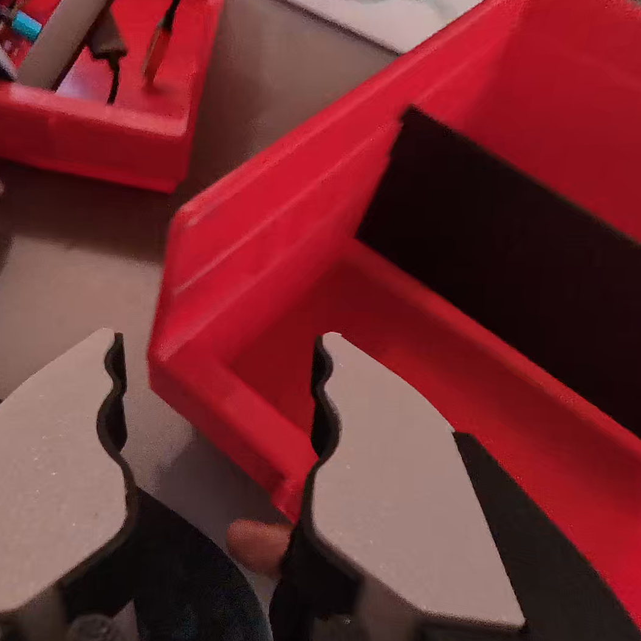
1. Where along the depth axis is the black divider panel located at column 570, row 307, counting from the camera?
Around 24.4 cm
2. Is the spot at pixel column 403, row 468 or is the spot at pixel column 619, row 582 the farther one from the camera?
The spot at pixel column 619, row 582
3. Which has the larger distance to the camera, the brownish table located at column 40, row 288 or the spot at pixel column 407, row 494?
The brownish table located at column 40, row 288
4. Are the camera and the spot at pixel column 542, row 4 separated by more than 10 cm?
Yes
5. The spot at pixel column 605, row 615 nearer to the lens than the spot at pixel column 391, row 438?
Yes
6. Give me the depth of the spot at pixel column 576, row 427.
Around 26.1 cm
